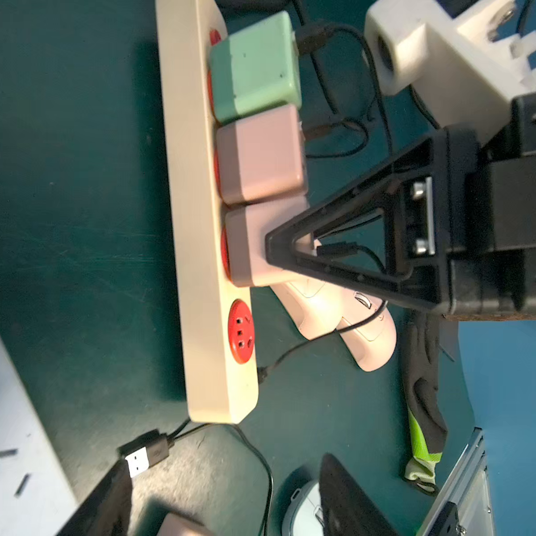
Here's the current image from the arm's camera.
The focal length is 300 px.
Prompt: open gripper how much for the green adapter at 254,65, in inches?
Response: 1.8

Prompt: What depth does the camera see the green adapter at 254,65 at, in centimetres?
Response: 15.1

